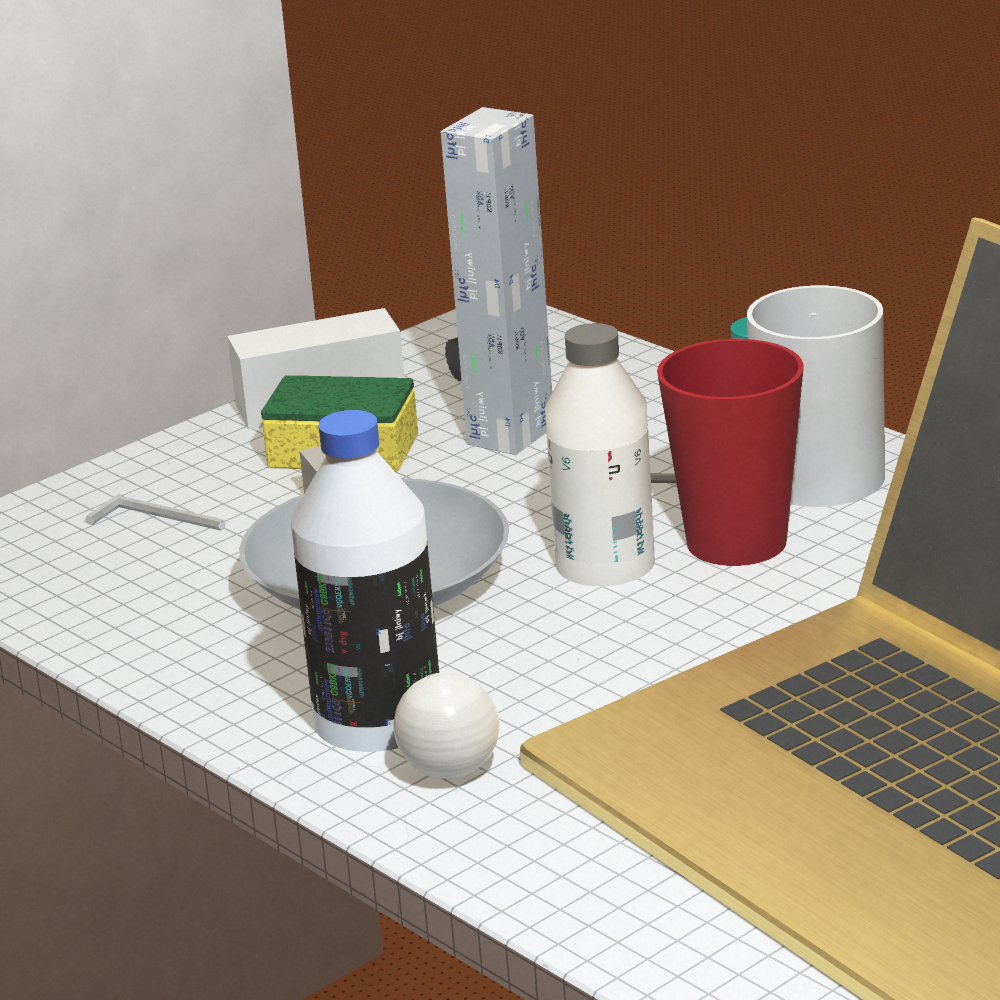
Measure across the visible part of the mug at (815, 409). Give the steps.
Real span ~ 13.5 cm
Opposite edges: (814, 286), (817, 506)
Apparent span = sqrt((817 - 814)**2 + (506 - 286)**2) = 220 px
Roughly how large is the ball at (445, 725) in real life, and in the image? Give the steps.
Real span ~ 5.4 cm
Opposite edges: (409, 762), (483, 688)
Apparent span = sqrt((483 - 409)**2 + (762 - 688)**2) = 105 px
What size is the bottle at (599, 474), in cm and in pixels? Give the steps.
Real span ~ 15.2 cm
Opposite edges: (590, 323), (606, 585)
Apparent span = sqrt((606 - 590)**2 + (585 - 323)**2) = 262 px
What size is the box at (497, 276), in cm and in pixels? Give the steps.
Real span ~ 21.8 cm
Opposite edges: (486, 108), (509, 453)
Apparent span = sqrt((509 - 486)**2 + (453 - 108)**2) = 346 px
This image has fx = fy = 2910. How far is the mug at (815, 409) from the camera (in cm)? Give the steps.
Distance = focal length * real span / apparent span = 2910 * 13.5 / 220 = 178.6 cm
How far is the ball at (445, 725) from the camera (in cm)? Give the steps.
Distance = focal length * real span / apparent span = 2910 * 5.4 / 105 = 149.7 cm
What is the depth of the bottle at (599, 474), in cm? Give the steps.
Distance = focal length * real span / apparent span = 2910 * 15.2 / 262 = 168.8 cm
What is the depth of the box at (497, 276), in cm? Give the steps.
Distance = focal length * real span / apparent span = 2910 * 21.8 / 346 = 183.3 cm
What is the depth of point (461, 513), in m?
1.72
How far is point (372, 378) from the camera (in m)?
1.86
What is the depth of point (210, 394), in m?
2.24
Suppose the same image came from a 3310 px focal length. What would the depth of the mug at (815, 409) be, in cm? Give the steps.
Distance = focal length * real span / apparent span = 3310 * 13.5 / 220 = 203.1 cm
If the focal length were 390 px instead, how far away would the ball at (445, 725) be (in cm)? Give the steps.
Distance = focal length * real span / apparent span = 390 * 5.4 / 105 = 20.1 cm
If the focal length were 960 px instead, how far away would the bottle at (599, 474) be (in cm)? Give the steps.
Distance = focal length * real span / apparent span = 960 * 15.2 / 262 = 55.7 cm
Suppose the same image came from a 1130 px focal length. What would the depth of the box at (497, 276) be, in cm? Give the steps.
Distance = focal length * real span / apparent span = 1130 * 21.8 / 346 = 71.2 cm
